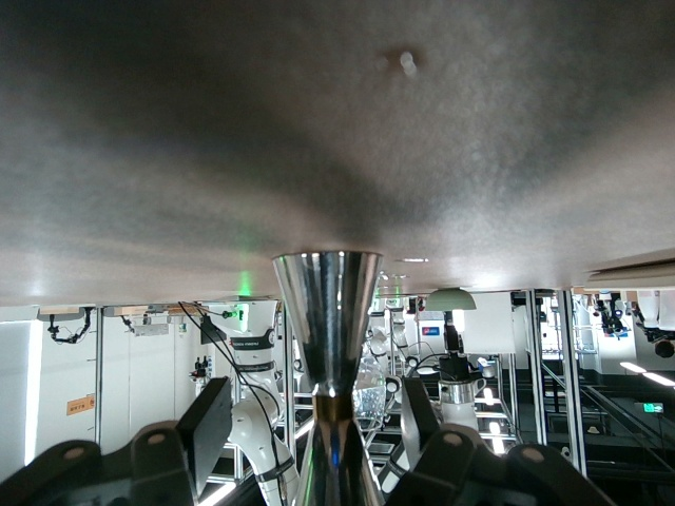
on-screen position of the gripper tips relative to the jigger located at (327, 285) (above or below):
below
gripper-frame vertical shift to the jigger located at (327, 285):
up: 5.5 centimeters
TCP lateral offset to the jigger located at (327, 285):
right: 0.6 centimeters
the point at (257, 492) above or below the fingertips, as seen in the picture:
below
